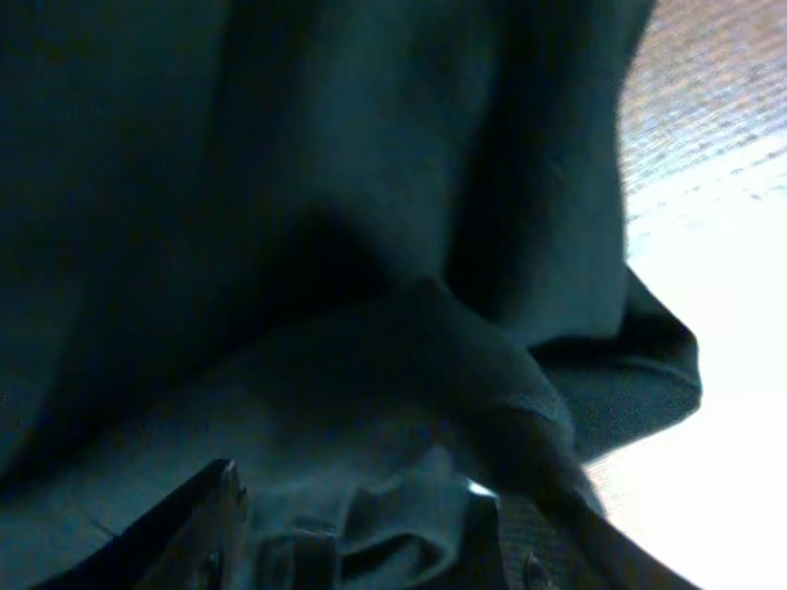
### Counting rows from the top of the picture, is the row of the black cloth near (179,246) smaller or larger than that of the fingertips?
The row number is smaller for the black cloth near (179,246).

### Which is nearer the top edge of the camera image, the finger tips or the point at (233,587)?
The finger tips are closer to the top edge than the point at (233,587).

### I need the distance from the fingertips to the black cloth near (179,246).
8.1 centimeters from the fingertips.

